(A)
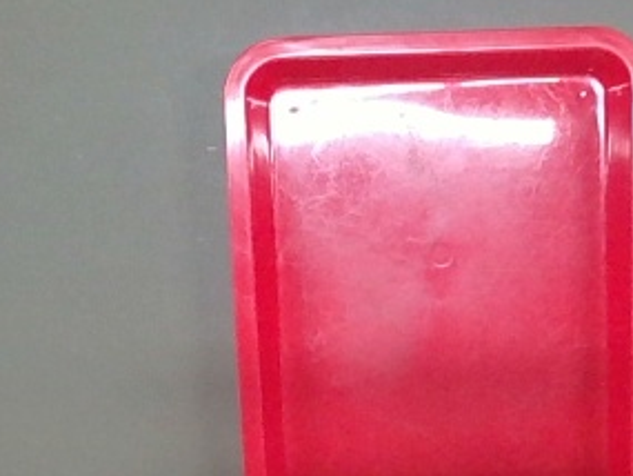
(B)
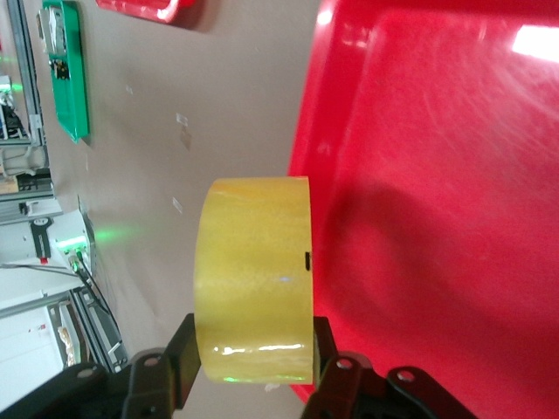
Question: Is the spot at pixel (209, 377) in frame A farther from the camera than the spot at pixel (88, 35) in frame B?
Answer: no

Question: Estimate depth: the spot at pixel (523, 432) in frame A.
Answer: ~55.8 centimetres

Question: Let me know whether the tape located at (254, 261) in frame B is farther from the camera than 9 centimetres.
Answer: yes

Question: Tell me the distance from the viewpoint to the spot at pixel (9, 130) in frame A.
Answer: ~58.9 centimetres

